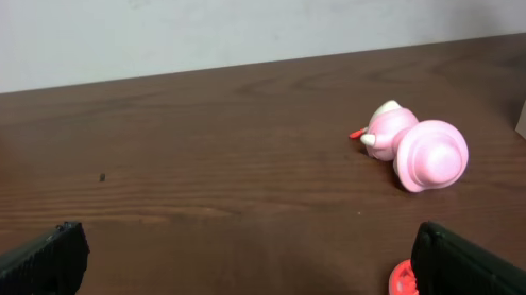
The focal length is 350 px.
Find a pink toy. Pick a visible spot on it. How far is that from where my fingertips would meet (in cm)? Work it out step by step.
Where the fingertips would meet: at (240, 240), depth ~ 9.5 cm
Pink toy: at (426, 149), depth ~ 29.3 cm
Forward = object depth - fingertip depth = 29.3 - 9.5 = 19.8 cm
Right of the fingertips ~ 15.7 cm
Down from the fingertips ~ -0.8 cm
Straight-line distance = sqrt(forward**2 + right**2 + down**2) = sqrt(19.8**2 + 15.7**2 + (-0.8)**2) = 25.3 cm
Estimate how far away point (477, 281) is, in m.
0.069
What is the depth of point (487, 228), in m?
0.276
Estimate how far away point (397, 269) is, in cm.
23.6
